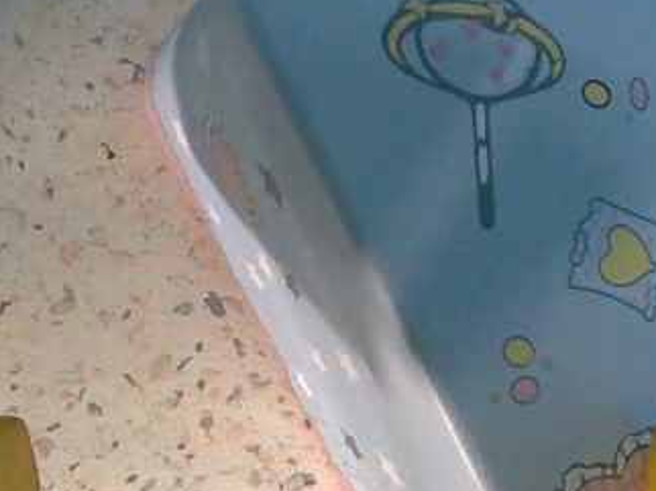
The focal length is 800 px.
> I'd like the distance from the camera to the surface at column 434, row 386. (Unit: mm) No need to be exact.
85
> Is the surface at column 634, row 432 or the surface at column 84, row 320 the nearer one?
surface at column 634, row 432
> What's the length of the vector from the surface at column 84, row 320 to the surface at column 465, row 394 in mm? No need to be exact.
80
